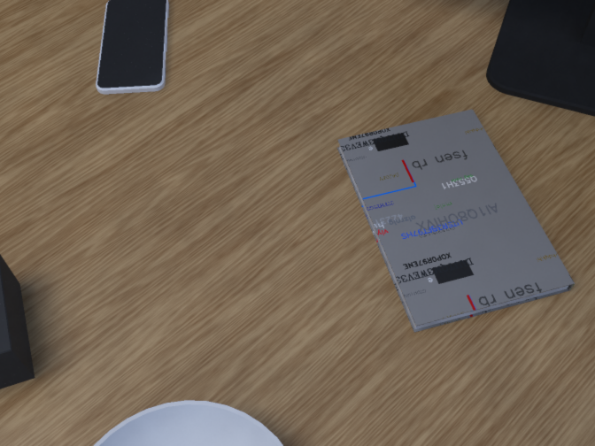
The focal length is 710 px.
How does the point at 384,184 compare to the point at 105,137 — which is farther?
the point at 105,137

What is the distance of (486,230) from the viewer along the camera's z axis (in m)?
0.607

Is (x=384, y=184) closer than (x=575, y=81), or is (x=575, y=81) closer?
(x=384, y=184)

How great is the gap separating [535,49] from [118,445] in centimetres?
55.9

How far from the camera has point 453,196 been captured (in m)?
0.628

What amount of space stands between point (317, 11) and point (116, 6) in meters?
0.224

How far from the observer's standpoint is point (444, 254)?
59.4cm

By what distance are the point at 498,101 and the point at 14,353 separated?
50.2 centimetres

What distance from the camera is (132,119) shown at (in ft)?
2.297

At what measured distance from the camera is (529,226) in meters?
0.610

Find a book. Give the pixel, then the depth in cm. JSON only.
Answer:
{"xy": [450, 220], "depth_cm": 61.3}

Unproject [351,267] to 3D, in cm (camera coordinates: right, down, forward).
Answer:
(4.6, 3.8, 60.2)

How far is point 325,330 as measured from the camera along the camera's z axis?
22.41 inches

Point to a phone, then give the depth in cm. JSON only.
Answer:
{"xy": [133, 47], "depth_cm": 74.7}

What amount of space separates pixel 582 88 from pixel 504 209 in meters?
0.181

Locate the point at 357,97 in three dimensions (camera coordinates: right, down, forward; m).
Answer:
(0.060, -0.127, 0.714)

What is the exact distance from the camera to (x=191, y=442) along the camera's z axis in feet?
1.659

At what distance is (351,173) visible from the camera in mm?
653

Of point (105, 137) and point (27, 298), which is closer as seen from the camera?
point (27, 298)
